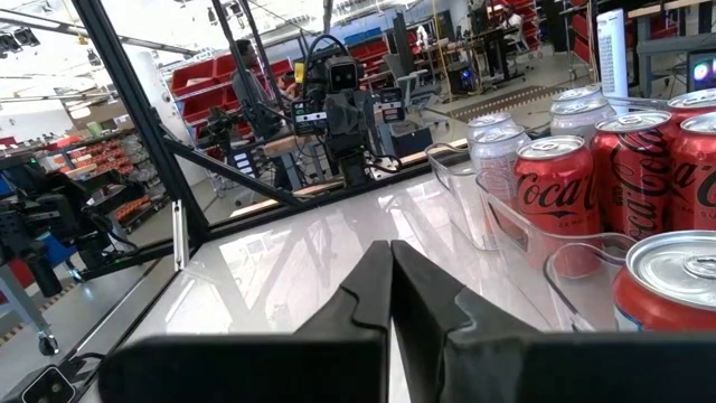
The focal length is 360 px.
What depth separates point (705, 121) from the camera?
26.0 cm

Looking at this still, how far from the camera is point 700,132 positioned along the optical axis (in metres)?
0.254

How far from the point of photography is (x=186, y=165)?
830mm

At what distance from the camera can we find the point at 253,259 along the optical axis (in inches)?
24.20

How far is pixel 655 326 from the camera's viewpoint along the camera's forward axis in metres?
0.181

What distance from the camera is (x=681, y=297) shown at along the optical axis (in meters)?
0.168

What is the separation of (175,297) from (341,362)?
2.022 feet

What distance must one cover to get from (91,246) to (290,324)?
667 mm

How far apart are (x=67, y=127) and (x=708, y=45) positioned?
629.9cm

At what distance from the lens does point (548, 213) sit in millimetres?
315

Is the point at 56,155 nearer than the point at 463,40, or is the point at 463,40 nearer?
the point at 56,155

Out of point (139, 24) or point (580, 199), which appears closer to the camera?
point (580, 199)

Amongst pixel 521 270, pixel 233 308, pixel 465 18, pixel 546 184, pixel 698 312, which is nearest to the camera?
pixel 698 312

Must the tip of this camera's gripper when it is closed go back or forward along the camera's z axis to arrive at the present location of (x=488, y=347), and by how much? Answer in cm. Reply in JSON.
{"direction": "back", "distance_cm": 6.1}

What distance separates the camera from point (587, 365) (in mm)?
35

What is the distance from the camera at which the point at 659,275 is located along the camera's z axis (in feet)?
0.614

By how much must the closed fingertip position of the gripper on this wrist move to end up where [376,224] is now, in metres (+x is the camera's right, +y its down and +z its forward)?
(0.022, 0.021, 0.477)

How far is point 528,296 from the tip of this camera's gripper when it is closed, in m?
0.269

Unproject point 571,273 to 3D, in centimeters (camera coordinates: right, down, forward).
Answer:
(19.8, 6.8, 33.1)

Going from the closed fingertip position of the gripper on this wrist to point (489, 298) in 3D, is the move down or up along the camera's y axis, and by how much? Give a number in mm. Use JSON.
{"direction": "down", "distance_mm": 75}

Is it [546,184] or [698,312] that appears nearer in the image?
[698,312]

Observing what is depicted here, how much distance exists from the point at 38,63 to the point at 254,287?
5.264 m

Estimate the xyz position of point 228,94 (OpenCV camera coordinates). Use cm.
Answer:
(-111.8, -92.3, 318.0)

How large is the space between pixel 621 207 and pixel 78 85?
18.270 feet

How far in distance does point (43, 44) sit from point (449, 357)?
5686 millimetres

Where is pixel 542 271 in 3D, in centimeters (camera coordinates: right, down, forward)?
(17.8, 6.9, 34.5)

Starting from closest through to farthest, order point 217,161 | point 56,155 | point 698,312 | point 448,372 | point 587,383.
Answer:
point 587,383 < point 448,372 < point 698,312 < point 217,161 < point 56,155
